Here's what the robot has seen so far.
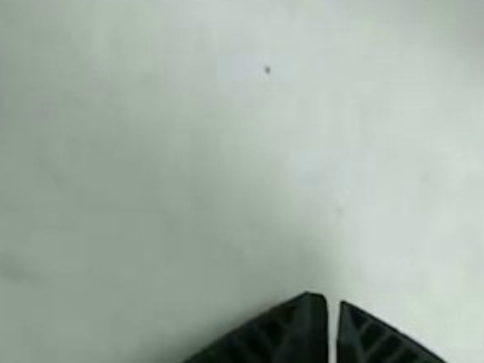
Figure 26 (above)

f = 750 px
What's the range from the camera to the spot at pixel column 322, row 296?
It's roughly 125 mm from the lens.
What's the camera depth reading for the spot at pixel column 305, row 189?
125 mm from the camera.
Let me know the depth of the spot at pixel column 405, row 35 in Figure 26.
It's 124 mm away.
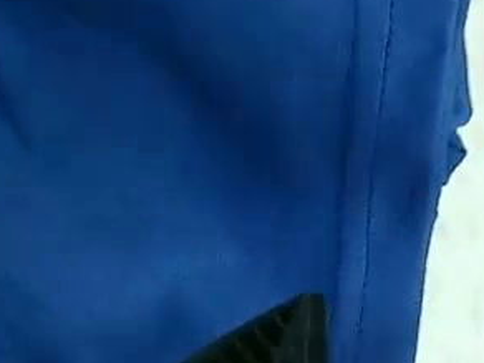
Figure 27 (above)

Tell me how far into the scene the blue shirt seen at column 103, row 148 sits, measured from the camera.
It's 186 mm away.
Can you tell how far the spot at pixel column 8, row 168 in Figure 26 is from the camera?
It's about 125 mm away.
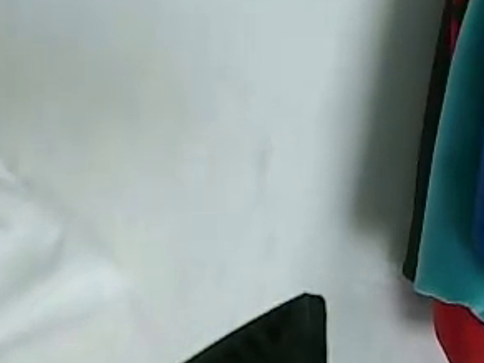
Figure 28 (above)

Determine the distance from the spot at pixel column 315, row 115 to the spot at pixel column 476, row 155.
It comes to 71 mm.
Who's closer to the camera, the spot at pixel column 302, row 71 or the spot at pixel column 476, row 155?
The spot at pixel column 476, row 155, I think.
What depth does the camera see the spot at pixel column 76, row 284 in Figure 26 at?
Approximately 125 mm.
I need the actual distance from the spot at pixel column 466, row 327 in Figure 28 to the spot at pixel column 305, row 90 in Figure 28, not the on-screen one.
They're about 101 mm apart.
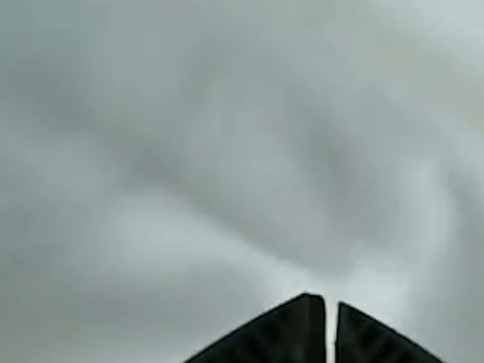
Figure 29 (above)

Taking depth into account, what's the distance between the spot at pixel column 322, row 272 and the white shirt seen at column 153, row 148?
Around 39 mm, point to point.
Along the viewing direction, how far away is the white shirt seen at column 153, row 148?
Close to 142 mm.
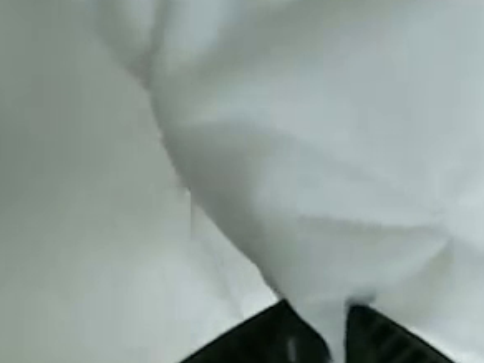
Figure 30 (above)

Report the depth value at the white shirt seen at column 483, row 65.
Around 149 mm.
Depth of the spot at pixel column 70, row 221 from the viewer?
About 174 mm from the camera.
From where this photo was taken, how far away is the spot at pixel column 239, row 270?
Depth: 173 mm.
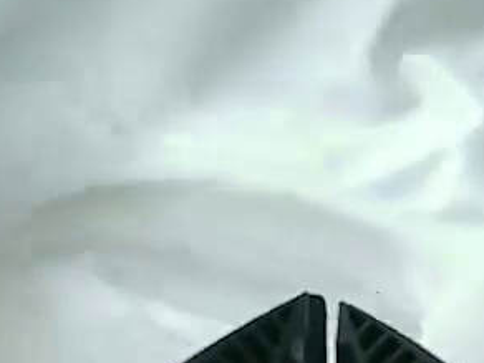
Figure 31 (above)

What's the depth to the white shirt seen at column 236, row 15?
178 mm or so.
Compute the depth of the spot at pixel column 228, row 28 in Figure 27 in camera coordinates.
The depth is 169 mm.
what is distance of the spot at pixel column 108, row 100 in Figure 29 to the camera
Roughly 140 mm.
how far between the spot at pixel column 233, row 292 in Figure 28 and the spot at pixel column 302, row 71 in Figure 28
Close to 82 mm.
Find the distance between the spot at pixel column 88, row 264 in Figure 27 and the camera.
The depth is 187 mm.
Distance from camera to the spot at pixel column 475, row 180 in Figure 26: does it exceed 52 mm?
Yes
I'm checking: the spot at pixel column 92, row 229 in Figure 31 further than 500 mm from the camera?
No
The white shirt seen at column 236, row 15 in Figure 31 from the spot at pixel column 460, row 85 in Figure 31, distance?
About 55 mm, straight-line.
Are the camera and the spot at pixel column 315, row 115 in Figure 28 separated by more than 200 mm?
Yes
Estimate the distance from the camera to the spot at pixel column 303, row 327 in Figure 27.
Looks like 127 mm.
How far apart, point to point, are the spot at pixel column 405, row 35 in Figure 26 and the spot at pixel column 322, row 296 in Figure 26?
Roughly 46 mm.
